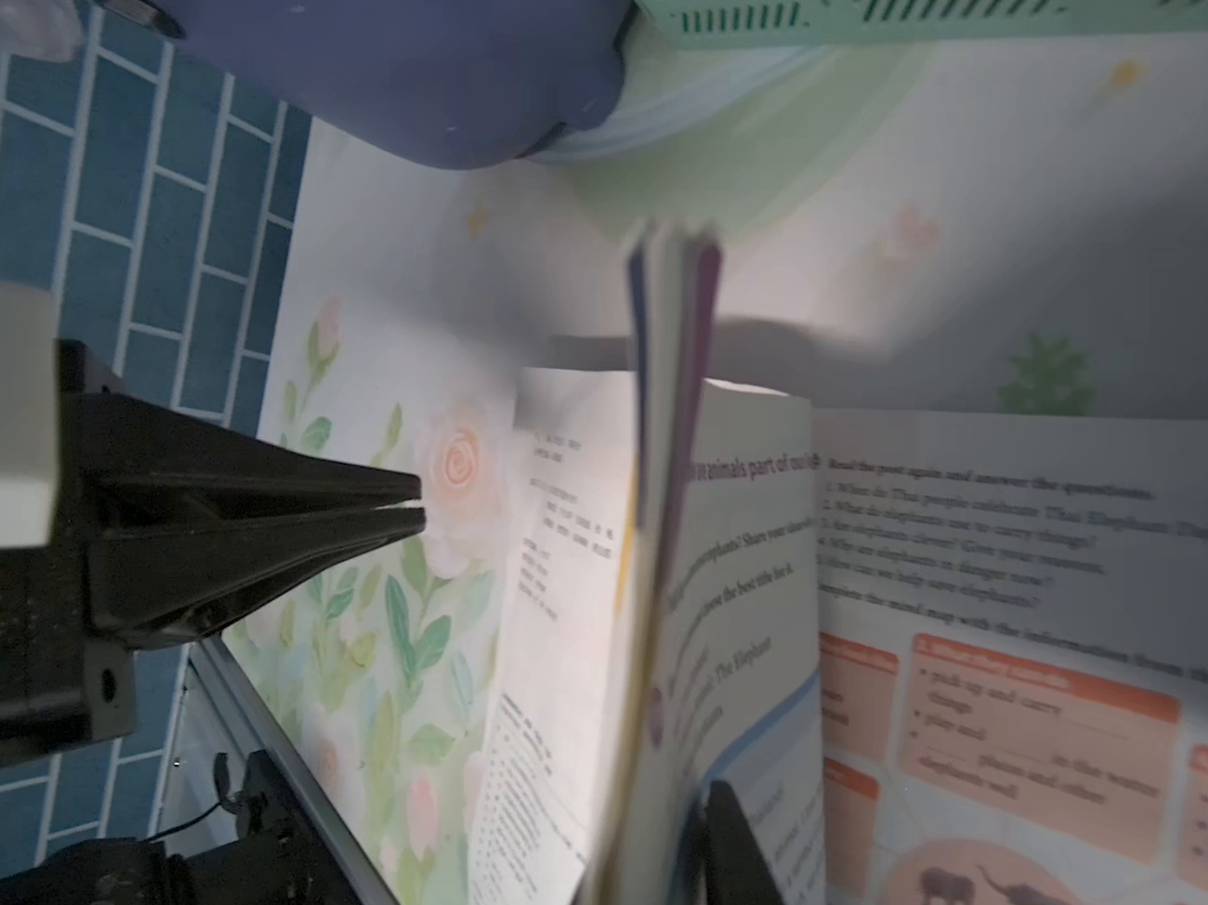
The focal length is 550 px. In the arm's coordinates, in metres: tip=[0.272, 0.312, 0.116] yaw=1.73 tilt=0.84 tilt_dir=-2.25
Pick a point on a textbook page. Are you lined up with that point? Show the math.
Textbook page: at (1129, 647)
Going straight down, the gripper lands at: (848, 689)
Offset right in the image ~ 0.070 m
Offset up in the image ~ 0.018 m
Image right, in the arm's axes = (cos(yaw), sin(yaw)) = (cos(1.73), sin(1.73)) = (-0.159, 0.987)
Image up, in the arm's axes = (-sin(yaw), cos(yaw)) = (-0.987, -0.159)
Move = offset right * image right + offset up * image up = 0.070 * (-0.159, 0.987) + 0.018 * (-0.987, -0.159) = (-0.029, 0.066) m
New position = tip + move = (0.272, 0.312) + (-0.029, 0.066) = (0.243, 0.378) m
Distance to move = sqrt((-0.029)**2 + 0.066**2) = 0.072 m
Lined up (within 0.02 m)? 0.072 >= 0.02, so no
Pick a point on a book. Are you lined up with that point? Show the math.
Book: at (1042, 664)
Going straight down, the gripper lands at: (848, 689)
Offset right in the image ~ 0.051 m
Offset up in the image ~ 0.012 m
Image right, in the arm's axes = (cos(yaw), sin(yaw)) = (cos(1.73), sin(1.73)) = (-0.159, 0.987)
Image up, in the arm's axes = (-sin(yaw), cos(yaw)) = (-0.987, -0.159)
Move = offset right * image right + offset up * image up = 0.051 * (-0.159, 0.987) + 0.012 * (-0.987, -0.159) = (-0.020, 0.048) m
New position = tip + move = (0.272, 0.312) + (-0.020, 0.048) = (0.252, 0.360) m
Distance to move = sqrt((-0.020)**2 + 0.048**2) = 0.052 m
Lined up (within 0.02 m)? 0.052 >= 0.02, so no
